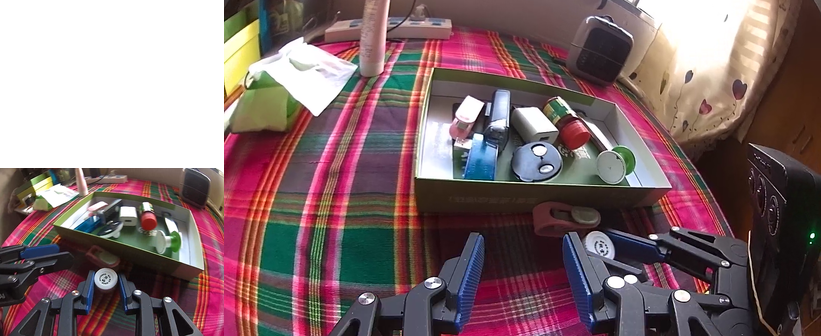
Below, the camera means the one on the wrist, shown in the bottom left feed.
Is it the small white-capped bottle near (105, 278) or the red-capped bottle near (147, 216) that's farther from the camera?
the red-capped bottle
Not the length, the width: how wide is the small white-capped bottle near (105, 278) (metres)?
0.027 metres
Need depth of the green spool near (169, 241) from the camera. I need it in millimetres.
121 millimetres
